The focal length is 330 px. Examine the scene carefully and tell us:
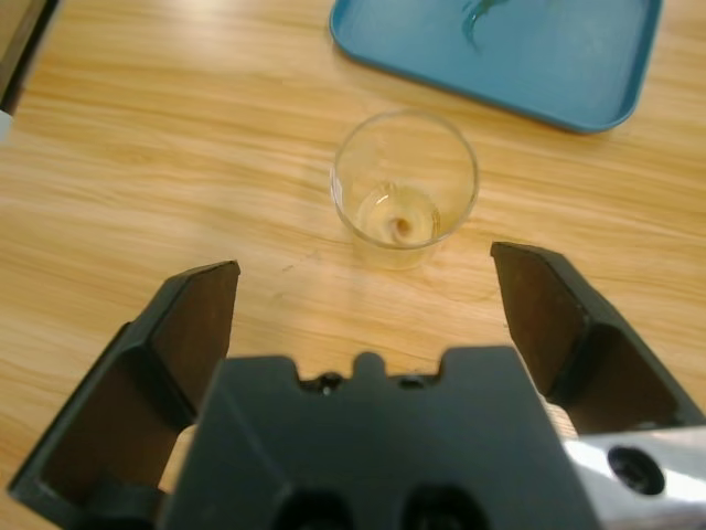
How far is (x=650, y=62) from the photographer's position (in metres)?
0.24

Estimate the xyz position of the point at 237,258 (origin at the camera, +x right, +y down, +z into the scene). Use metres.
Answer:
(-0.093, -0.021, 0.247)

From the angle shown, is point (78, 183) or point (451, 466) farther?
point (78, 183)

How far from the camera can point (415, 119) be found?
252mm

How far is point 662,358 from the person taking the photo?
0.21m

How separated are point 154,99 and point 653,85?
1.298 feet

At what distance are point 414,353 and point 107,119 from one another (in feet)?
1.04

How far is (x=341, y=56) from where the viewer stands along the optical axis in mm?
263

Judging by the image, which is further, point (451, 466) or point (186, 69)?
point (186, 69)

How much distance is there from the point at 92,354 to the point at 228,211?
149 millimetres

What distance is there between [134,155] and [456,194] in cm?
25.9

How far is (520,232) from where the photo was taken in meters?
0.23

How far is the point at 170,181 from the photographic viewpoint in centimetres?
26.0

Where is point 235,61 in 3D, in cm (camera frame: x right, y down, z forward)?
(-10.4, -18.7, 27.0)

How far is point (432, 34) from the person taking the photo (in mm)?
259

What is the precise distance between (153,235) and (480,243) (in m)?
0.25

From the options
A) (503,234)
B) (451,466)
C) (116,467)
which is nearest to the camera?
(451,466)

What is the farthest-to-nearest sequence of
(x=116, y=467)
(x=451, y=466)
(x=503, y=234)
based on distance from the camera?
(x=503, y=234)
(x=116, y=467)
(x=451, y=466)

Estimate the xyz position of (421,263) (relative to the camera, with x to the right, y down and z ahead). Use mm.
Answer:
(44, -17, 236)

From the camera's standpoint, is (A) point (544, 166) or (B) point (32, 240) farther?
(B) point (32, 240)

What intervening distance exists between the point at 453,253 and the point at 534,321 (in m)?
0.15

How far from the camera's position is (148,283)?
0.25 meters

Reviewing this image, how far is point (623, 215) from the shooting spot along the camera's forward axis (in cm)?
23.0
